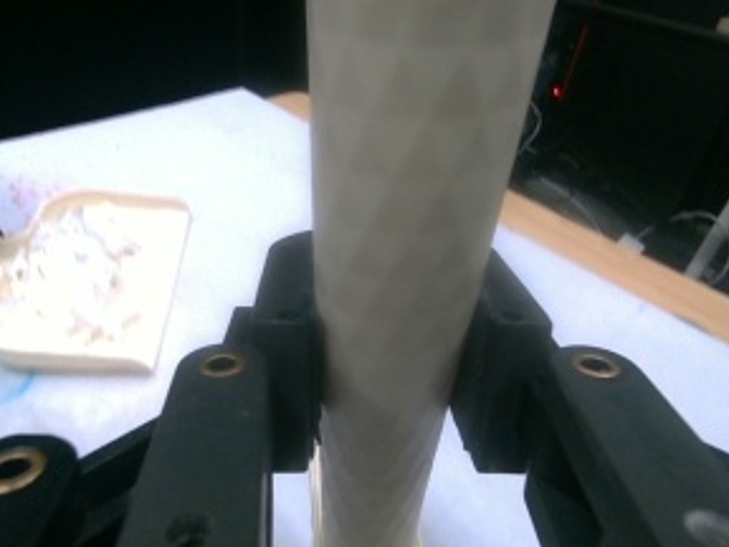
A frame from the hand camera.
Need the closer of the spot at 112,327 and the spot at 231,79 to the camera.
spot at 112,327
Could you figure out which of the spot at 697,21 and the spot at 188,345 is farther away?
spot at 697,21
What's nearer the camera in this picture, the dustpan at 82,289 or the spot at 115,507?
spot at 115,507
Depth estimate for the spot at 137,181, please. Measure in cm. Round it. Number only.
48
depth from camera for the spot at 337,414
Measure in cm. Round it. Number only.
9
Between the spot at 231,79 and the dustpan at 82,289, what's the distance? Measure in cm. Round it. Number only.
123
